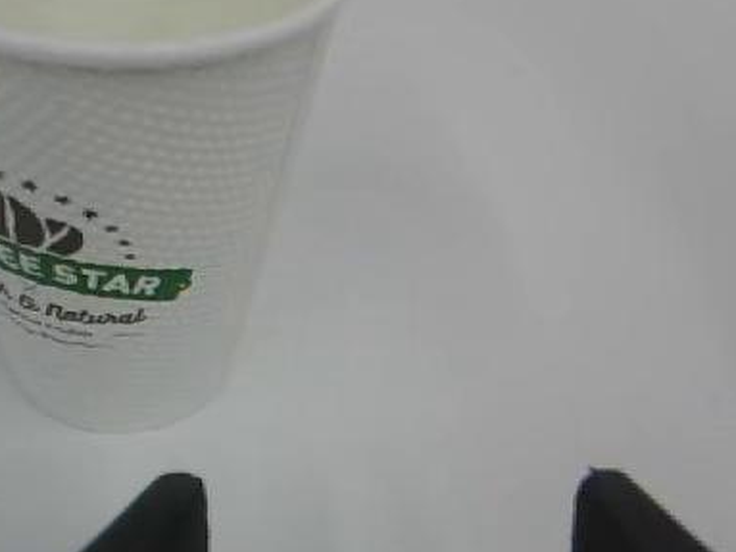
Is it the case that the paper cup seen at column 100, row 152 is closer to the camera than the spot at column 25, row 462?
Yep.
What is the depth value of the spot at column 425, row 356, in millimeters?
Approximately 255 mm.
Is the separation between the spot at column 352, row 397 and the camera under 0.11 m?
Nope.
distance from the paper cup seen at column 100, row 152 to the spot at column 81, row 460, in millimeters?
Approximately 93 mm.
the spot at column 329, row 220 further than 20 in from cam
Nope.
